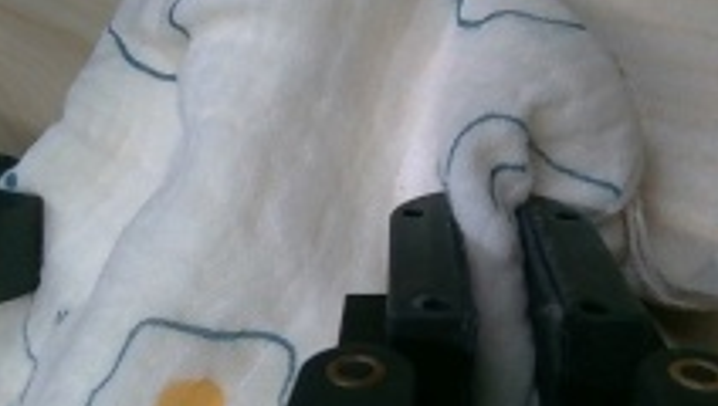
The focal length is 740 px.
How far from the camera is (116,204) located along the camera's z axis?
134 mm

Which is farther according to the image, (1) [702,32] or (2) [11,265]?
(2) [11,265]

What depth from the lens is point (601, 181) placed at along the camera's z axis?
8.7 cm

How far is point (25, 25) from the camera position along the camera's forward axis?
209 millimetres

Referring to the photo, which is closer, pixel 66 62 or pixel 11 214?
pixel 11 214

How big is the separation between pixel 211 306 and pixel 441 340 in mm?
39

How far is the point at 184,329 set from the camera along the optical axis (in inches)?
3.88

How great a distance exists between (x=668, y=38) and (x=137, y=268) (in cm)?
8.9

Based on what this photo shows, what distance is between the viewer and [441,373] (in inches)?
2.82

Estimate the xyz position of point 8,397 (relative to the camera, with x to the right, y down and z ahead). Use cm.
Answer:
(-6.2, 3.4, 13.4)

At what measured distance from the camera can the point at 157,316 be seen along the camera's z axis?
0.328 feet

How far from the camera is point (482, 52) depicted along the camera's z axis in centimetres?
9.2

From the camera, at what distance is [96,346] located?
10.4 cm

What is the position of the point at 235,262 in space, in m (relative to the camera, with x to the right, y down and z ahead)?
(-0.016, 0.008, 0.099)

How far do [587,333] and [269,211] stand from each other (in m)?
0.046

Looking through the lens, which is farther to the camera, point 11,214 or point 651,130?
point 11,214

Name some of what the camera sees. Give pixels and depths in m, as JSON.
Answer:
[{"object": "cloth", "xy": [252, 164], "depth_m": 0.100}]

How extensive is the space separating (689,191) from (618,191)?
0.024m
